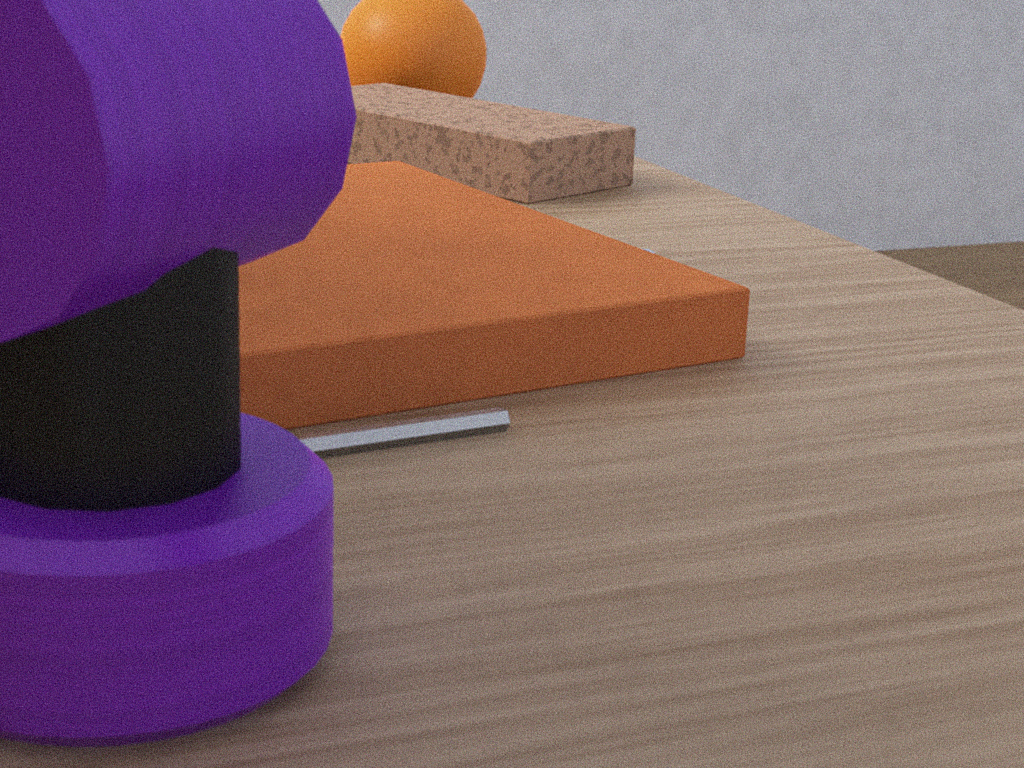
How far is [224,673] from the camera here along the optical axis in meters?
0.265

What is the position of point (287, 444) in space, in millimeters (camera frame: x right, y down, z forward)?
(-40, 11, 297)

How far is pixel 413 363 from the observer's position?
1.382ft

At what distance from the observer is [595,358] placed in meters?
0.452

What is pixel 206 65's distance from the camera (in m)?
0.248

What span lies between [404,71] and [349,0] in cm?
304.9

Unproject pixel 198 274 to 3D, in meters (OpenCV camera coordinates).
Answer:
(-0.049, -0.017, 0.263)

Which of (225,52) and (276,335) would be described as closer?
(225,52)

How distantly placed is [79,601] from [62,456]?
0.024 m

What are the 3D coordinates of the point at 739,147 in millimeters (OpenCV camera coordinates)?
(575, -598, 4262)

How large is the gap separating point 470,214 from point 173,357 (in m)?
0.297

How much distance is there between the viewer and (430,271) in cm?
47.7

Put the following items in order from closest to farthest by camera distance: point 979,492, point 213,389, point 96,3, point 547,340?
point 96,3 → point 213,389 → point 979,492 → point 547,340

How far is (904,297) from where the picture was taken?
1.819 ft

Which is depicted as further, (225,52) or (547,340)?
(547,340)

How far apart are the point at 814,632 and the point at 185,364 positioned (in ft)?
0.419

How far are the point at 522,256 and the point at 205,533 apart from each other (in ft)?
0.826

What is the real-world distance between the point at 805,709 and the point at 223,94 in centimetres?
13.9

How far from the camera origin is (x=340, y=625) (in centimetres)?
30.8

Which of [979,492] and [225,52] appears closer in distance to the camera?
[225,52]

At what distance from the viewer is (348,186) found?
0.589 m

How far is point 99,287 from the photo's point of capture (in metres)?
0.243

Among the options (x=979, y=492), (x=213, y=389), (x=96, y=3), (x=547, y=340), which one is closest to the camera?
(x=96, y=3)
